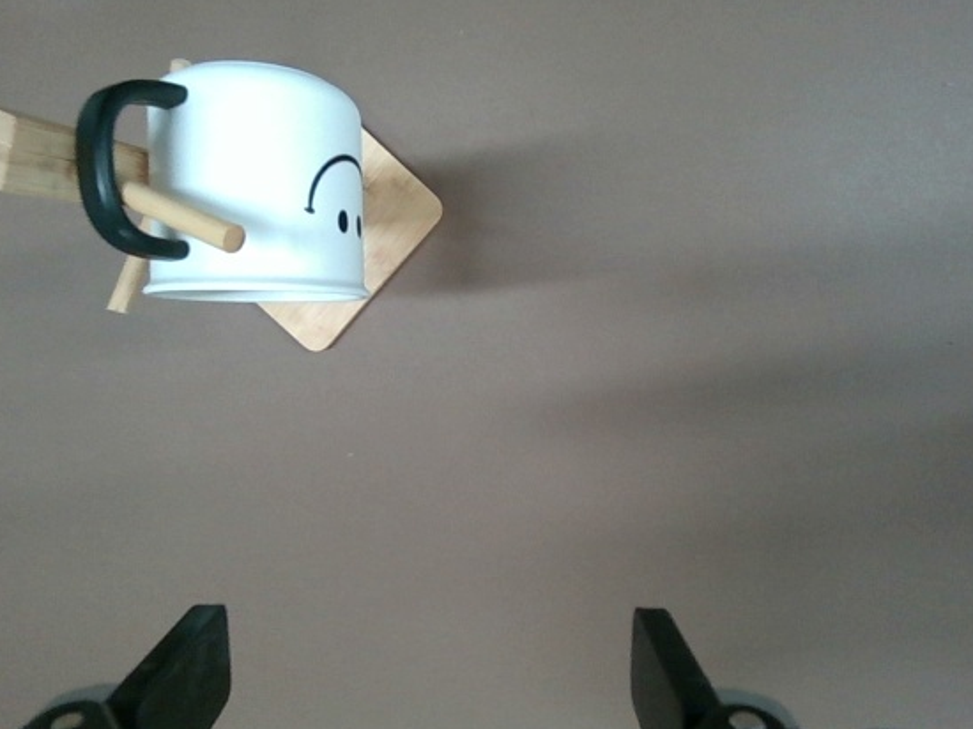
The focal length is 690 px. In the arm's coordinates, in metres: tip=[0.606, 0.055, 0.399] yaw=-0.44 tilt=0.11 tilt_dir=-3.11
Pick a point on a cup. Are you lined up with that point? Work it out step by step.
Cup: at (253, 144)
Going straight down, the gripper lands at: (510, 393)
Offset right in the picture ~ -0.080 m
Offset up in the picture ~ 0.140 m
Picture right, in the arm's axes = (cos(yaw), sin(yaw)) = (cos(-0.44), sin(-0.44)) = (0.905, -0.426)
Picture up, in the arm's axes = (-sin(yaw), cos(yaw)) = (0.426, 0.905)
Move = offset right * picture right + offset up * picture up = -0.080 * (0.905, -0.426) + 0.140 * (0.426, 0.905) = (-0.013, 0.161) m
Goal = tip + move = (0.606, 0.055) + (-0.013, 0.161) = (0.593, 0.216) m
Length of the move = sqrt((-0.013)**2 + 0.161**2) = 0.162 m
Lined up (within 0.02 m)? 0.162 >= 0.02, so no
